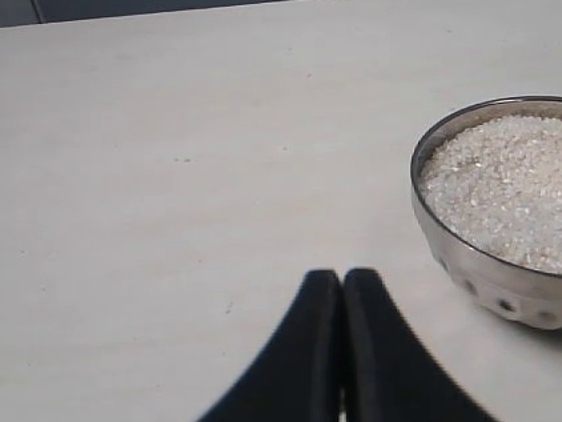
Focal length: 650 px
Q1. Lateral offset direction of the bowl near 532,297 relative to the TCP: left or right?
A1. Right.

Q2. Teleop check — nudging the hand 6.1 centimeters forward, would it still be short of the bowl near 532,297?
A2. Yes.

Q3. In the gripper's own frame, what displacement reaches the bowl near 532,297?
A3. 8.0 centimeters right / 8.2 centimeters down / 13.1 centimeters forward.

